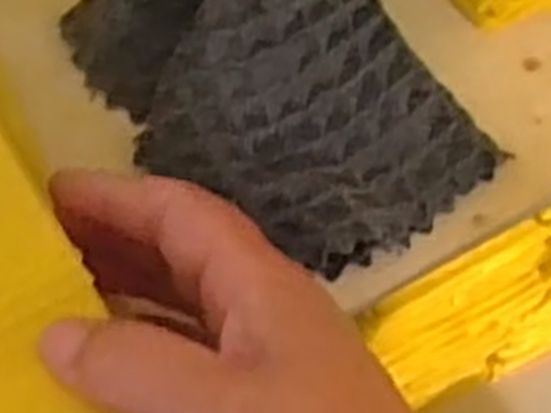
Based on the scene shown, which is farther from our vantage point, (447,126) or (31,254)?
(447,126)

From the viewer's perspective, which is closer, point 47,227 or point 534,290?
point 47,227

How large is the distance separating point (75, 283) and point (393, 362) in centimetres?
42.0

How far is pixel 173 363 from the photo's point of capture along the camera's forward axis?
0.868ft

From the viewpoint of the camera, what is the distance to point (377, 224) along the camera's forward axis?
14.66 inches

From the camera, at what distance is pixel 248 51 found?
1.310ft

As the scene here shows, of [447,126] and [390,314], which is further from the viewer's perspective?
[390,314]

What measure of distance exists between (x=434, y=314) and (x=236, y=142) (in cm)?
31.6

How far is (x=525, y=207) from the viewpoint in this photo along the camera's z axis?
39.6 centimetres

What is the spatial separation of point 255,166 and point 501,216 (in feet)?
0.278

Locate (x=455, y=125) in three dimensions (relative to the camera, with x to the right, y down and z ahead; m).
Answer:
(0.061, -0.027, 0.396)

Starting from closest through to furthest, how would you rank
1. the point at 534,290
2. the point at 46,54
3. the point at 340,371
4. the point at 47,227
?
the point at 340,371 < the point at 47,227 < the point at 46,54 < the point at 534,290

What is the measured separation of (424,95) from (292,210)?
0.066 metres

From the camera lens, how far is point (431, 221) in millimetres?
385

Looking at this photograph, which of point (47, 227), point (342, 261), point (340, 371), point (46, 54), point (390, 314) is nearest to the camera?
point (340, 371)

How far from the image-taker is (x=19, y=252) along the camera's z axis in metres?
0.291

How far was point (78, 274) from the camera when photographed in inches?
11.54

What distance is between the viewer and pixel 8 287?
0.943 feet

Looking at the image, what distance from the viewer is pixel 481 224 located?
0.391 m

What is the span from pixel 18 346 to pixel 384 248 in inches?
5.35

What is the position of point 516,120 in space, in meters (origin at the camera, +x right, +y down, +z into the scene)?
(0.084, -0.030, 0.408)

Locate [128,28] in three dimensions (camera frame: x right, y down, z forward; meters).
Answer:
(-0.052, -0.063, 0.412)

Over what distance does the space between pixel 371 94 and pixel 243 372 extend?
6.41 inches
